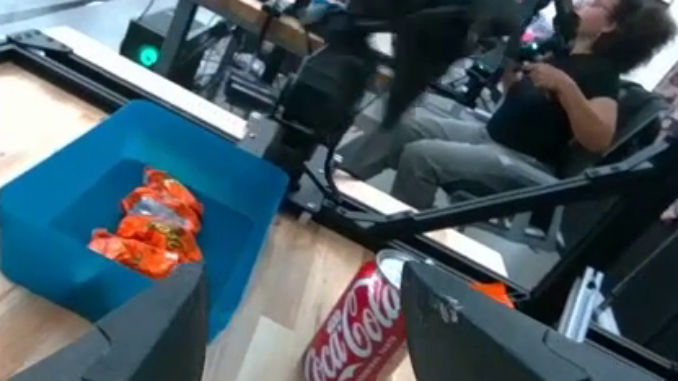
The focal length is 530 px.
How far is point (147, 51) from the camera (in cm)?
216.0
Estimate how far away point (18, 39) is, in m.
0.669
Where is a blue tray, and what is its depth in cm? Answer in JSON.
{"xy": [61, 199], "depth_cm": 46.7}
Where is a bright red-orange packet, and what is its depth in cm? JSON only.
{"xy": [140, 227], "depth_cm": 46.1}
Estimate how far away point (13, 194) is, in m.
0.382
